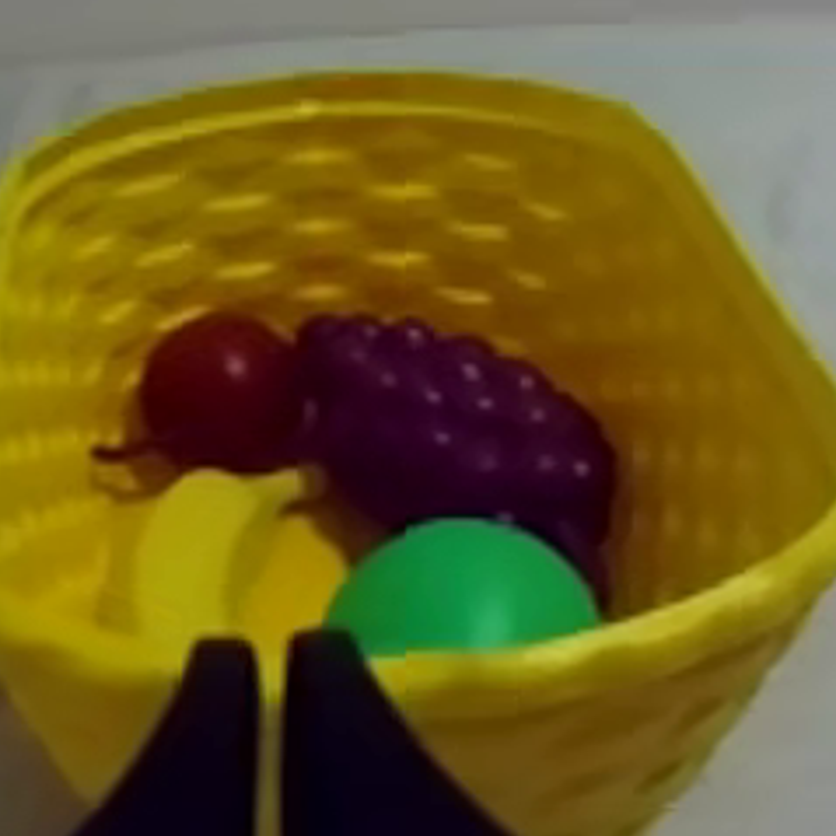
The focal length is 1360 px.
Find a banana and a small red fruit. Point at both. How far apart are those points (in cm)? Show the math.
Banana: pixel (211, 547), depth ≈ 36.5 cm
Small red fruit: pixel (218, 383), depth ≈ 39.4 cm
Offset in the image plane ≈ 4.4 cm
Depth offset = 39.4 - 36.5 = 2.9 cm
Total distance = √(offset in the image plane² + depth offset²) = √(4.4² + 2.9²) = 5.3 cm
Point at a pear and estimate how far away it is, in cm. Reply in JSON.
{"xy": [459, 596], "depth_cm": 29.6}
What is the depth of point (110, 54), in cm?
70.3
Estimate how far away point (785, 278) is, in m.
0.482
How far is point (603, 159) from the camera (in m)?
0.372
